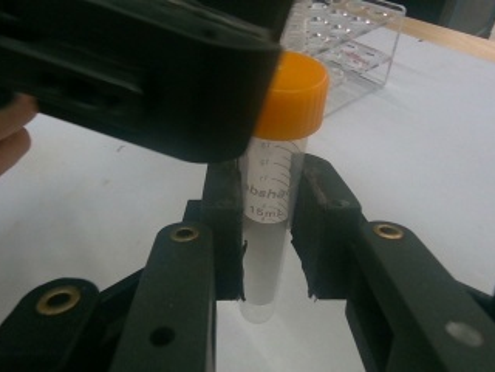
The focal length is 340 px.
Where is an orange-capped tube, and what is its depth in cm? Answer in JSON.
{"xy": [294, 106], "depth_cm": 6.1}
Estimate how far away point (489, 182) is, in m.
0.238
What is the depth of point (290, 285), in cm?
19.2
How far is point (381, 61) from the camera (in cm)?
31.1
